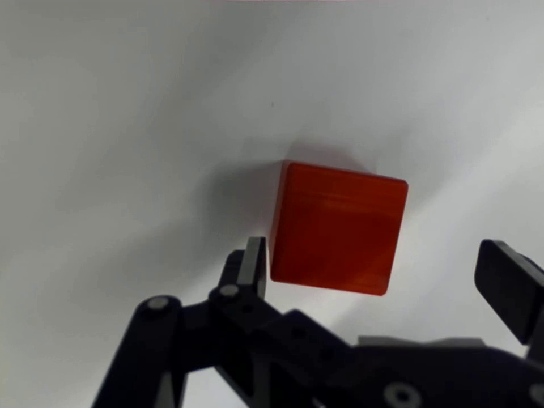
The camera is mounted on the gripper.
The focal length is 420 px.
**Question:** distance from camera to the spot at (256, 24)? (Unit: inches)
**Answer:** 7.9 in

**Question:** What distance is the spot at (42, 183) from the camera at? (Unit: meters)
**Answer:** 0.212 m

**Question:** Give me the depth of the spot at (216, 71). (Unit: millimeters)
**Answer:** 205 mm

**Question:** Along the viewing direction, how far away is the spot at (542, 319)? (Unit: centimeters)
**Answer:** 9.6 cm

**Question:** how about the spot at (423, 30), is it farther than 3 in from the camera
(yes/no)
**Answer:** yes

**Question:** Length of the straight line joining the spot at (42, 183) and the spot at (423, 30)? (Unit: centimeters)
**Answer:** 20.3 cm

